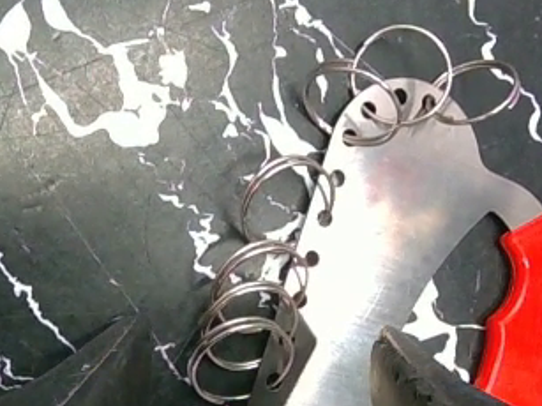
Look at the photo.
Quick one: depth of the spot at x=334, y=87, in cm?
16.9
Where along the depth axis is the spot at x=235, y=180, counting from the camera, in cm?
16.0
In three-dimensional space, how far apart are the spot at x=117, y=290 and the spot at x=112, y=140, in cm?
3.2
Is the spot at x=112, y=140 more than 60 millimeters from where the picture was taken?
Yes
